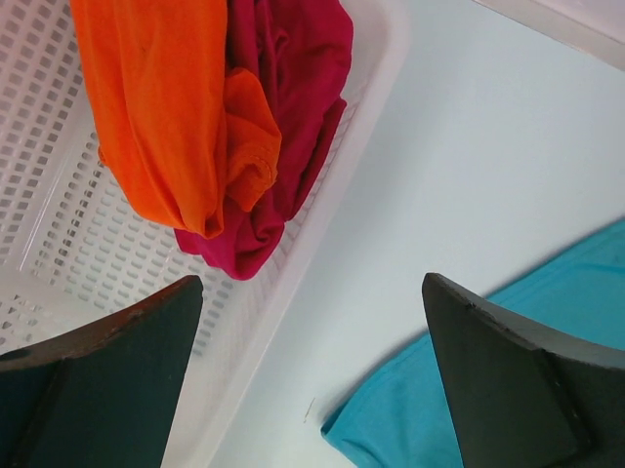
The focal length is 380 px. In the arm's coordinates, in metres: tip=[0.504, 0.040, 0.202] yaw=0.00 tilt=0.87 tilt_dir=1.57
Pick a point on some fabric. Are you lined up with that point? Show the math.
Fabric: at (187, 129)
Going straight down, the gripper lands at: (312, 264)
Gap right in the image ≈ -0.065 m
Gap up in the image ≈ 0.074 m
Image right, in the arm's axes = (cos(yaw), sin(yaw)) = (cos(0.00), sin(0.00)) = (1.000, 0.000)
Image up, in the arm's axes = (-sin(yaw), cos(yaw)) = (0.000, 1.000)
Move = gap right · image right + gap up · image up = -0.065 · (1.000, 0.000) + 0.074 · (0.000, 1.000) = (-0.065, 0.074) m
Target = tip + move = (0.504, 0.040) + (-0.065, 0.074) = (0.439, 0.114) m
Length of the move = √((-0.065)² + 0.074²) = 0.098 m
Lined up (within 0.02 m)? 0.098 ≥ 0.02, so no
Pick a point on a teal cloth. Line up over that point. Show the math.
Teal cloth: at (394, 424)
Going straight down, the gripper lands at: (312, 264)
Gap right in the image ≈ 0.072 m
Gap up in the image ≈ -0.154 m
Image right, in the arm's axes = (cos(yaw), sin(yaw)) = (cos(0.00), sin(0.00)) = (1.000, 0.000)
Image up, in the arm's axes = (-sin(yaw), cos(yaw)) = (0.000, 1.000)
Move = gap right · image right + gap up · image up = 0.072 · (1.000, 0.000) + (-0.154) · (0.000, 1.000) = (0.072, -0.154) m
Target = tip + move = (0.504, 0.040) + (0.072, -0.154) = (0.576, -0.114) m
Length of the move = √(0.072² + (-0.154)²) = 0.170 m
Already lined up (within 0.02 m)? 0.170 ≥ 0.02, so no
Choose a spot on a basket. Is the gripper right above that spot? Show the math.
Basket: at (81, 257)
Going straight down, the gripper lands at: (312, 264)
Gap right in the image ≈ -0.204 m
Gap up in the image ≈ -0.002 m
Image right, in the arm's axes = (cos(yaw), sin(yaw)) = (cos(0.00), sin(0.00)) = (1.000, 0.000)
Image up, in the arm's axes = (-sin(yaw), cos(yaw)) = (0.000, 1.000)
Move = gap right · image right + gap up · image up = -0.204 · (1.000, 0.000) + (-0.002) · (0.000, 1.000) = (-0.204, -0.002) m
Target = tip + move = (0.504, 0.040) + (-0.204, -0.002) = (0.300, 0.038) m
Length of the move = √((-0.204)² + (-0.002)²) = 0.204 m
Lined up (within 0.02 m)? 0.204 ≥ 0.02, so no
